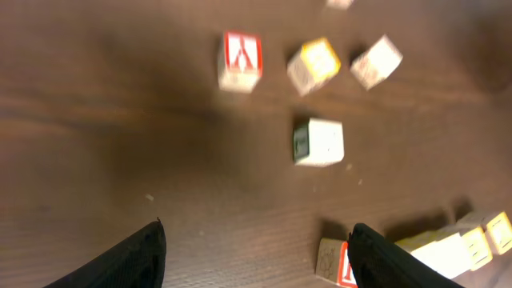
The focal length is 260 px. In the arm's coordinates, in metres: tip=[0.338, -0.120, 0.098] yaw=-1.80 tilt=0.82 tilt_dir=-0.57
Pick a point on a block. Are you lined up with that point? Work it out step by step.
Block: pixel (241, 57)
Going straight down, the gripper lands at: (206, 231)
Gap right in the picture: about 0.011 m
Gap up in the picture: about 0.125 m
Picture right, in the arm's axes = (cos(yaw), sin(yaw)) = (cos(-1.80), sin(-1.80)) = (-0.227, -0.974)
Picture up, in the arm's axes = (-sin(yaw), cos(yaw)) = (0.974, -0.227)
Move = gap right * picture right + gap up * picture up = 0.011 * (-0.227, -0.974) + 0.125 * (0.974, -0.227) = (0.119, -0.039) m
Target = tip + move = (0.338, -0.120) + (0.119, -0.039) = (0.457, -0.159) m
Distance to move = sqrt(0.119^2 + (-0.039)^2) = 0.125 m
Lined up (within 0.02 m)? 0.125 >= 0.02, so no
